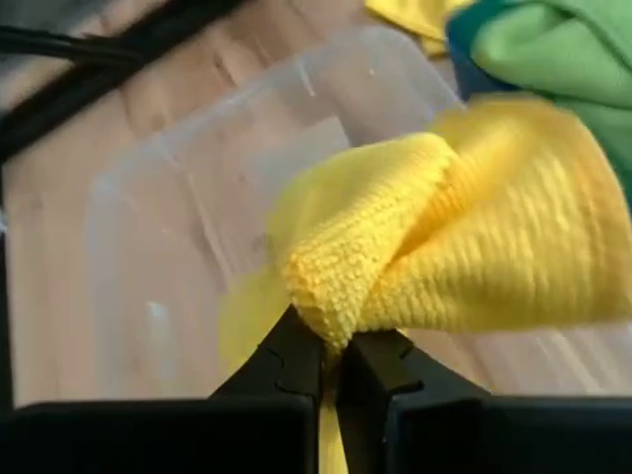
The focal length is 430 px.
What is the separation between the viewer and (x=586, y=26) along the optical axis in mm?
254

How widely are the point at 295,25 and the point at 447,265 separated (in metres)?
0.45

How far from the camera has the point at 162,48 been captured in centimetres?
50.7

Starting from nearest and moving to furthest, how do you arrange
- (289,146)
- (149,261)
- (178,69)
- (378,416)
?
(378,416) < (289,146) < (149,261) < (178,69)

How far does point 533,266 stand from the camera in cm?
8.7

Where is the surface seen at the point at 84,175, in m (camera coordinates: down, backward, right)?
(-0.070, -0.471, -0.263)

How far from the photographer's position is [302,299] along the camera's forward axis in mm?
83

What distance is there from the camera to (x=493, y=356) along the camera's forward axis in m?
0.28

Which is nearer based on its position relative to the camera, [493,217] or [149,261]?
[493,217]

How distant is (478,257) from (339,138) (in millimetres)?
186

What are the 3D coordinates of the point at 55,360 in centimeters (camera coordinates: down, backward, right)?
(11.4, -37.7, -24.0)

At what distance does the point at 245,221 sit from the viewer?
377mm

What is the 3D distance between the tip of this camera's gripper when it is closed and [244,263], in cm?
25.7

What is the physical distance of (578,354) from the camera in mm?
265

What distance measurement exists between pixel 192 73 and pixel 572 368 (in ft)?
1.49

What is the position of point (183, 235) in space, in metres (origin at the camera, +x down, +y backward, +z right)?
(-0.002, -0.391, -0.123)

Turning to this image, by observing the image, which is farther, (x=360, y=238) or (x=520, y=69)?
(x=520, y=69)

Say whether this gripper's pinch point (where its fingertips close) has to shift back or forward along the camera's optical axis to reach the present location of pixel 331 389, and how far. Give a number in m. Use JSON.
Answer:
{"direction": "back", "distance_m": 0.019}

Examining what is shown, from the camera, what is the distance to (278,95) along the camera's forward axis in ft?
0.76

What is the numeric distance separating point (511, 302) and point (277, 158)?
0.636 ft

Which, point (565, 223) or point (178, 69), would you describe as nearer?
point (565, 223)

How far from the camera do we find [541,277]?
87 mm

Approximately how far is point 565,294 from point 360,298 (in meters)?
0.04

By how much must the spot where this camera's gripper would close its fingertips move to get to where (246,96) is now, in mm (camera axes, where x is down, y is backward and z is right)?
(-93, -116, -40)

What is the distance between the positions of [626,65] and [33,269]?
52.3cm

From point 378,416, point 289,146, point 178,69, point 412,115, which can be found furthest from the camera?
point 178,69

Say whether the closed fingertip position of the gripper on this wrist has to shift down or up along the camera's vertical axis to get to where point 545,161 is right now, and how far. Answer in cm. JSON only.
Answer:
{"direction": "up", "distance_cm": 3.5}
